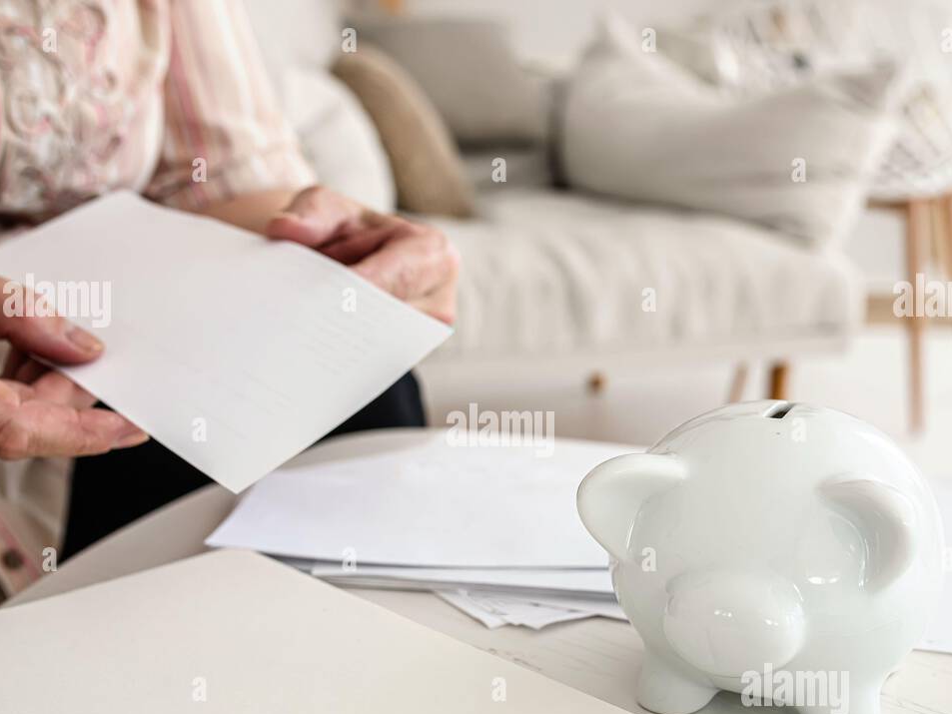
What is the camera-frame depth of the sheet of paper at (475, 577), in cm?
58.3
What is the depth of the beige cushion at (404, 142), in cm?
212.1
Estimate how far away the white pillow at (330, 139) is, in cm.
191.3
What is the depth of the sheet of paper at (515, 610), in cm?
56.3
